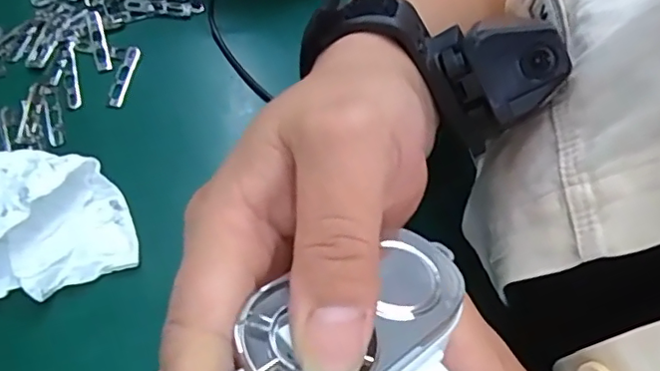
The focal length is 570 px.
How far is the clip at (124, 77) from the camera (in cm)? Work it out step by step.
Edges: (135, 46), (111, 108)
Real size: about 4.1 cm
Size in the image = sqrt((135 - 111)^2 + (108 - 46)^2) = 66 px
Distance = focal length * real size / size in the image = 570 * 4.1 / 66 = 35.4 cm
